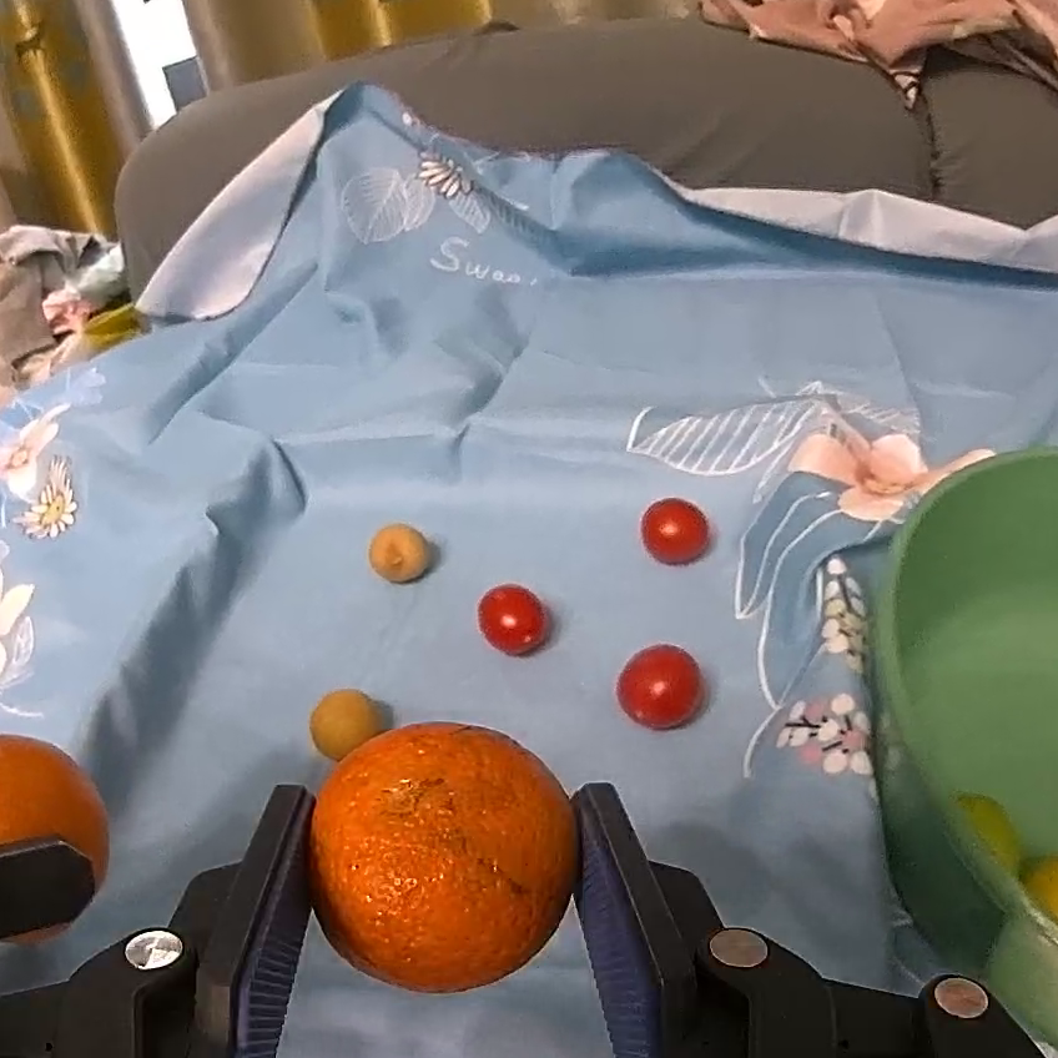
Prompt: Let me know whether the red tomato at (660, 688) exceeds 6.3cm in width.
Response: No.

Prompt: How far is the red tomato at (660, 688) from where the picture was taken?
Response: Around 25.2cm.

